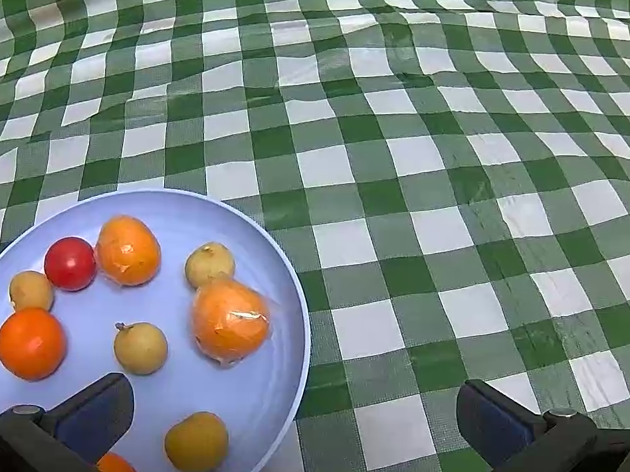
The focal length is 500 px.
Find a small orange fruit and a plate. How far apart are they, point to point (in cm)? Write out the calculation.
Small orange fruit: at (127, 248), depth ≈ 25.2 cm
Plate: at (253, 395), depth ≈ 23.0 cm
Offset in the image plane ≈ 9.9 cm
Depth offset = 25.2 − 23.0 = 2.2 cm
Distance = √(offset in the image plane² + depth offset²) = √(9.9² + 2.2²) = 10.1 cm
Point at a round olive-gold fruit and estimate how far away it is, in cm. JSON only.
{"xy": [198, 443], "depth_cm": 19.9}
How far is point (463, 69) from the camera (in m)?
0.386
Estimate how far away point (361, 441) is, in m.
0.218
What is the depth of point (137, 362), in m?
0.227
